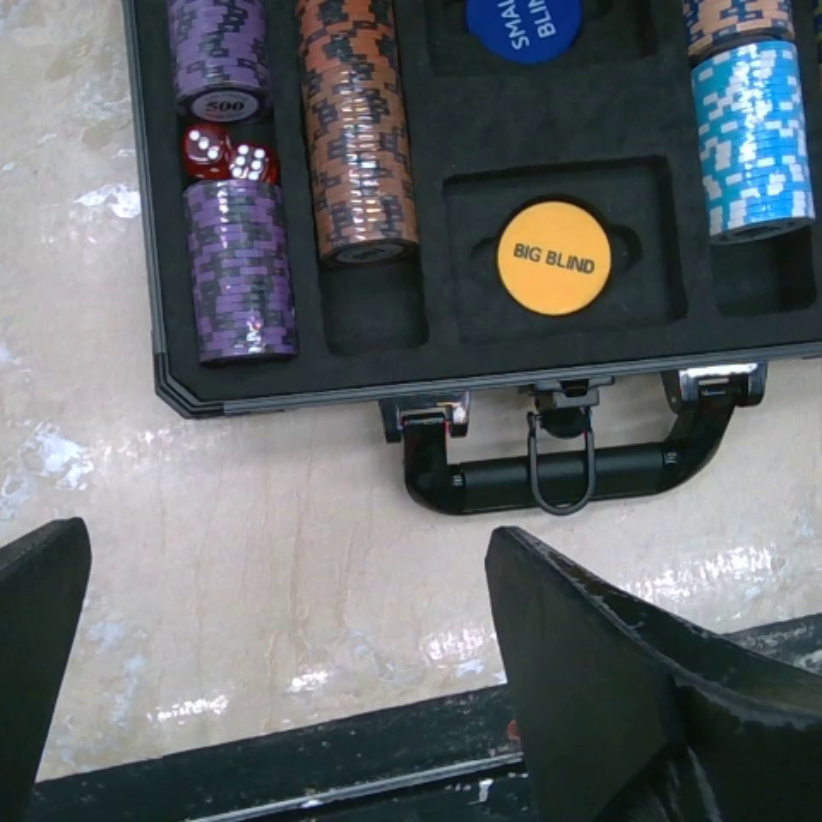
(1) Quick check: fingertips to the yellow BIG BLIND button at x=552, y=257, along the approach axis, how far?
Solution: 17.7 centimeters
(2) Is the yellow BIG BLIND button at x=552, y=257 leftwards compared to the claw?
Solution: No
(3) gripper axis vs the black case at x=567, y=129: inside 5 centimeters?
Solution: No
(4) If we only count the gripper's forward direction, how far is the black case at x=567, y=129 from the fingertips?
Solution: 20.1 centimeters
